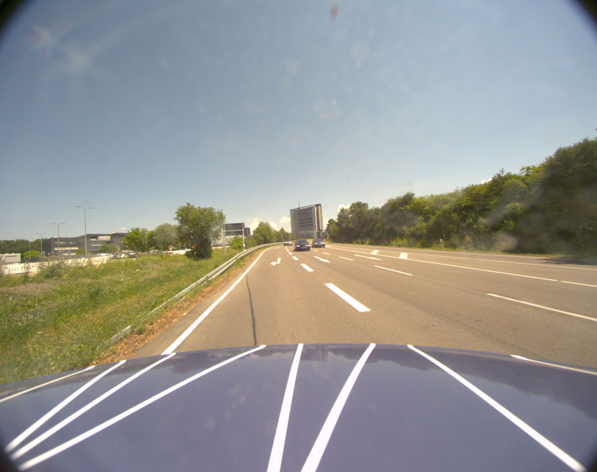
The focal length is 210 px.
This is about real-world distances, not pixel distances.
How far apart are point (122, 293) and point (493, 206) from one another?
26721 millimetres

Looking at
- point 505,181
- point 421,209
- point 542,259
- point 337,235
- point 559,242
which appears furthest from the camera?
point 337,235

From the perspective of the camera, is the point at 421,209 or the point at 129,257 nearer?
the point at 129,257

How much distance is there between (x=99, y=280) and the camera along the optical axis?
12.8 metres

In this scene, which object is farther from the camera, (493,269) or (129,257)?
(129,257)

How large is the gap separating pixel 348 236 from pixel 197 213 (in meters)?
39.8

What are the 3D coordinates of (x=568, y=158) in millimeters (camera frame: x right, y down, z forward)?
(17794, -5103, 13813)

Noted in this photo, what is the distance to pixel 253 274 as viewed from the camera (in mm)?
10616

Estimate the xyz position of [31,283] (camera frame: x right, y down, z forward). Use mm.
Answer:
(-13402, 2393, 10812)

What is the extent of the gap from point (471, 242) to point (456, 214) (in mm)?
3990

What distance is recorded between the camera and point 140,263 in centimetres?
1947

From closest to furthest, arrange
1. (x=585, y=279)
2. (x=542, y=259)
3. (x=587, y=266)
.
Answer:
(x=585, y=279) → (x=587, y=266) → (x=542, y=259)

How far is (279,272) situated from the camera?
1086 cm

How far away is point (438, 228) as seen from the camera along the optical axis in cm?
2461

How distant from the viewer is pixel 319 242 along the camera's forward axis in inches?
1448

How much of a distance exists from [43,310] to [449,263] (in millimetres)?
16010

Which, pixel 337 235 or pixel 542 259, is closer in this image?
pixel 542 259

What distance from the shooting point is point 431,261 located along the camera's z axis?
1292cm

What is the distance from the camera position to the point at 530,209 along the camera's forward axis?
17.6 meters

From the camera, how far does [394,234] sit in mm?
34131

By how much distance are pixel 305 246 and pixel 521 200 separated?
21.1m

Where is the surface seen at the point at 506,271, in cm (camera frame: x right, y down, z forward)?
(903, 152, 909)

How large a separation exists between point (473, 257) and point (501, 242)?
6.17 m
